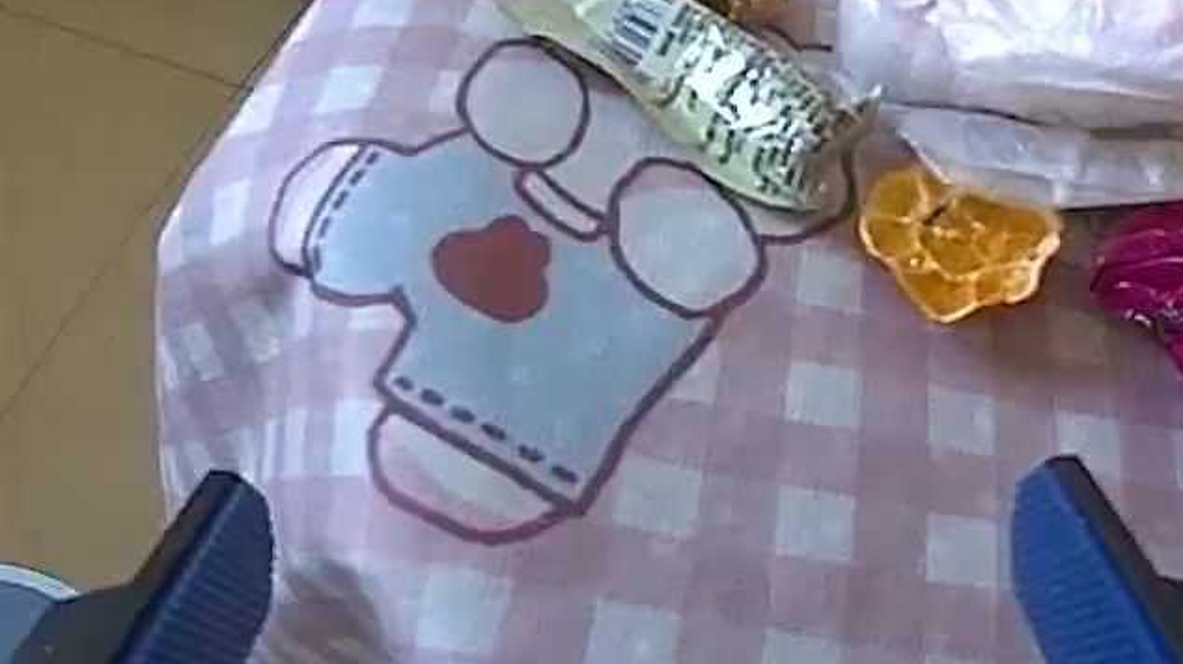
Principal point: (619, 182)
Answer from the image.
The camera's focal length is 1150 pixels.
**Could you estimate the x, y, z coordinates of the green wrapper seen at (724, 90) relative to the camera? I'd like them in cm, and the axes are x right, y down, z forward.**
(1.7, -1.7, 22.4)

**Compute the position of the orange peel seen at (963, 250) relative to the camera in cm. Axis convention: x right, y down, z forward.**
(5.8, 1.3, 19.9)

